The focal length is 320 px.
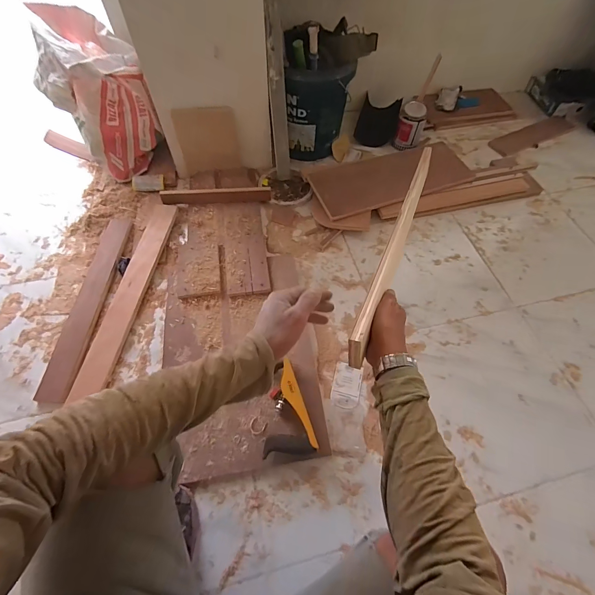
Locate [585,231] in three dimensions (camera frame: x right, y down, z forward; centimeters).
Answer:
(94.8, -21.6, 103.8)

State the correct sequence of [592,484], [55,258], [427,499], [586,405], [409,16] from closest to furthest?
1. [427,499]
2. [592,484]
3. [586,405]
4. [55,258]
5. [409,16]

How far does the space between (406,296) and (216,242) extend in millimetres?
597

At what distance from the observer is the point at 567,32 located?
1.295 metres

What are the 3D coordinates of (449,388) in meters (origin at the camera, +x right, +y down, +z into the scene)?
(0.382, 0.228, 0.790)

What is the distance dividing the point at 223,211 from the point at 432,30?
108.7 centimetres

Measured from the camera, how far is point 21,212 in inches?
44.64

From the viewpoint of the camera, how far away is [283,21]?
101.1 cm

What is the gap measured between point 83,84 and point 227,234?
0.614 metres

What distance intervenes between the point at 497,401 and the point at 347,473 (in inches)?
16.18

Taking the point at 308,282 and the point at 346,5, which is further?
the point at 346,5

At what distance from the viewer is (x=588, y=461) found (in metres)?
0.694

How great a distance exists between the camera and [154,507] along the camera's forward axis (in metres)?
0.385

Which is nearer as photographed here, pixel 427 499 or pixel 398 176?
pixel 427 499

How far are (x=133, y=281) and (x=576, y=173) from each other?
1607mm

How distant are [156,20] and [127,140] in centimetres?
40.4

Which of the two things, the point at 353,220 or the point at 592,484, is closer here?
the point at 592,484

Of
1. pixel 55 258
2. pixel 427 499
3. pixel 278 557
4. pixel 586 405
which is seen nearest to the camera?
pixel 427 499

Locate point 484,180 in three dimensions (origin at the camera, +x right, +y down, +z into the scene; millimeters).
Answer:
(657, -413, 1109)

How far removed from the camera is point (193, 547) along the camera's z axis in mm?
604

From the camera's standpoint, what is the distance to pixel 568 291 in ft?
3.033

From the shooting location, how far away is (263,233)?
102.0 centimetres

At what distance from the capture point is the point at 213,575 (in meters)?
0.586
